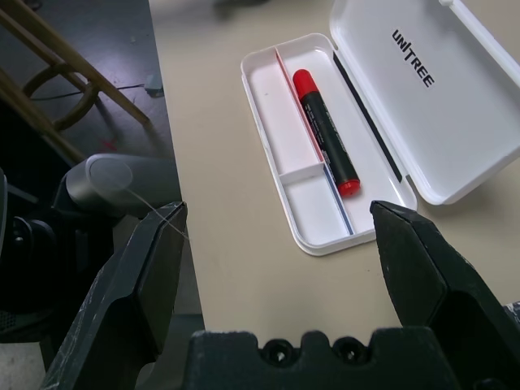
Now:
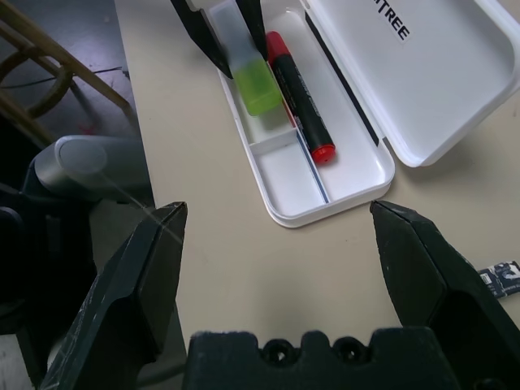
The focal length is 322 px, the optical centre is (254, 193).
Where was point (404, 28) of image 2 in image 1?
[429, 77]
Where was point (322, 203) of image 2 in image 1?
[347, 235]
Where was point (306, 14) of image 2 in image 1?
[334, 54]
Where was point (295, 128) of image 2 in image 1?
[322, 162]
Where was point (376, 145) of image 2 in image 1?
[399, 181]
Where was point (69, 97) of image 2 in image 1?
[93, 111]
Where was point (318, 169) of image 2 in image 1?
[344, 202]
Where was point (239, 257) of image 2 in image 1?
[265, 282]
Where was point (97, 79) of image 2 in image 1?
[120, 95]
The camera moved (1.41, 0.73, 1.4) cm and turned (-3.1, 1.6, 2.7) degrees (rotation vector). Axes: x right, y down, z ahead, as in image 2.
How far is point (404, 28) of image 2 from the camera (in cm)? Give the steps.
Match in image 1: (429, 77)
Lens distortion: small
Without the rotation = (429, 77) rotated by (3.1, -1.6, -2.7) degrees = (415, 51)
Disparity in y = 51 - 28 = 23 px
Pixels from centre = 51 - 193 = -142 px
Depth = (focal length * move down - pixels from centre * move ahead) / disparity = (322 * 0.73 - (-142) * 1.4) / 23 = (235.06 - (-198.8)) / 23 = 433.86 / 23 = 18.9 cm
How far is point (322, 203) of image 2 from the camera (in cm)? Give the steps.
Match in image 1: (347, 235)
Lens distortion: small
Without the rotation = (347, 235) rotated by (3.1, -1.6, -2.7) degrees = (338, 213)
Disparity in x = 338 - 322 = 16 px
Pixels from centre = 338 - 254 = 84 px
Depth = (focal length * move right - pixels from centre * move ahead) / disparity = (322 * 1.41 - 84 * 1.4) / 16 = (454.02 - 117.6) / 16 = 336.42 / 16 = 21.0 cm
